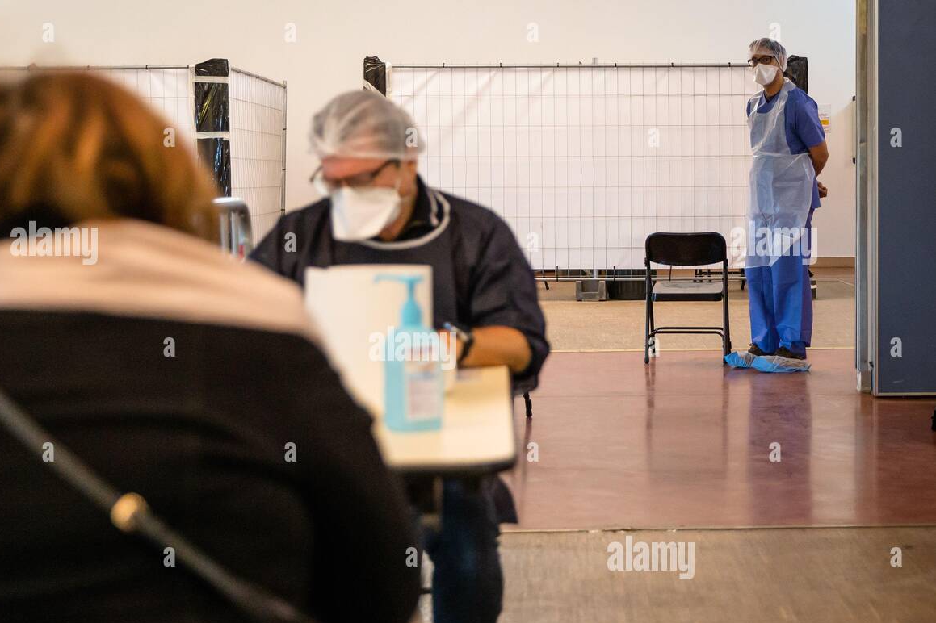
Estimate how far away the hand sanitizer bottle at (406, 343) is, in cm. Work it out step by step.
Edges: (407, 274), (415, 432)
Actual size ≈ 22.5 cm
Size in pixels = √((415 − 407)² + (432 − 274)²) = 158 px
Focal length ≈ 1190 px
Distance = focal length × actual size ÷ size in pixels = 1190 × 22.5 ÷ 158 = 169.5 cm
